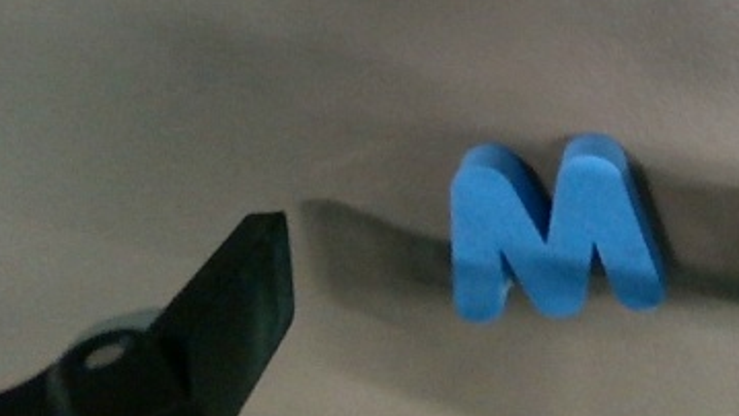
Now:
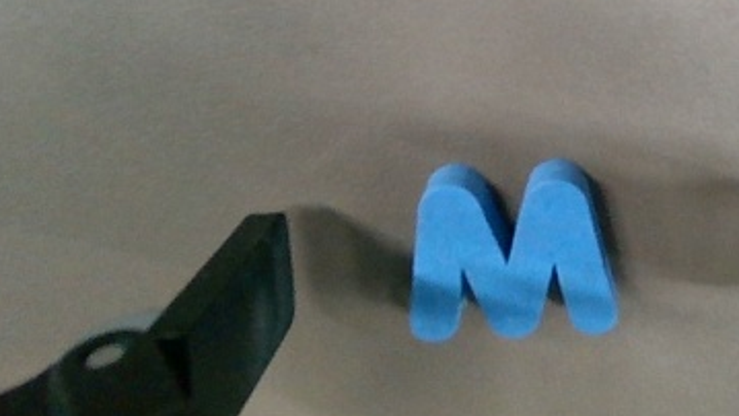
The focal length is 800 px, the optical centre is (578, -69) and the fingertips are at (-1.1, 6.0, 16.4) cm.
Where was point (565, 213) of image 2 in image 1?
[600, 189]
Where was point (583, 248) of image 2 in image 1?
[622, 225]
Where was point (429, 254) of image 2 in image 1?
[466, 236]
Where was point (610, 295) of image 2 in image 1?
[655, 272]
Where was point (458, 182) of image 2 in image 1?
[489, 163]
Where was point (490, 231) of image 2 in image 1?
[526, 212]
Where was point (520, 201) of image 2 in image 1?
[555, 180]
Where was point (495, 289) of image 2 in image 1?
[536, 269]
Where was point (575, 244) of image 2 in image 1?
[614, 221]
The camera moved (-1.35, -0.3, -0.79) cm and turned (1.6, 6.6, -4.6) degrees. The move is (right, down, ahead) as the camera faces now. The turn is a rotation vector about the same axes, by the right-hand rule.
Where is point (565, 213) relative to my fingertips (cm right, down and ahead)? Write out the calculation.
Match in image 1: (600, 189)
Lens distortion: small
With the camera's turn undone = (600, 189) rotated by (-1.6, -6.6, 4.6) degrees = (485, 212)
Disparity in x = 485 - 565 = -80 px
Pixels from centre = 485 - 578 = -93 px
Depth = (focal length * move right - pixels from centre * move ahead) / disparity = (800 * (-1.35) - (-93) * (-0.79)) / (-80) = (-1080 - 73.47) / (-80) = -1153.47 / (-80) = 14.4 cm
Right of the camera = (x - centre x) * depth / focal length = (565 - 578) * 14.4 / 800 = -0.2 cm
Down from the camera = (y - centre y) * depth / focal length = (213 - (-69)) * 14.4 / 800 = 5.1 cm
Offset = (right, down, depth) - fingertips = (-0.2, 5.1, 14.4) - (-1.1, 6.0, 16.4) = (0.9, -0.9, -2.0) cm
Would the fingertips close on that exact spot? maybe
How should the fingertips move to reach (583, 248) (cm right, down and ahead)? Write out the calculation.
Match in image 1: (622, 225)
Lens distortion: small
With the camera's turn undone = (622, 225) rotated by (-1.6, -6.6, 4.6) degrees = (505, 250)
Disparity in x = 505 - 583 = -78 px
Pixels from centre = 505 - 578 = -73 px
Depth = (focal length * move right - pixels from centre * move ahead) / disparity = (800 * (-1.35) - (-73) * (-0.79)) / (-78) = (-1080 - 57.67) / (-78) = -1137.67 / (-78) = 14.6 cm
Right of the camera = (x - centre x) * depth / focal length = (583 - 578) * 14.6 / 800 = 0.1 cm
Down from the camera = (y - centre y) * depth / focal length = (248 - (-69)) * 14.6 / 800 = 5.8 cm
Offset = (right, down, depth) - fingertips = (0.1, 5.8, 14.6) - (-1.1, 6.0, 16.4) = (1.2, -0.2, -1.8) cm
Would the fingertips close on that exact spot? yes
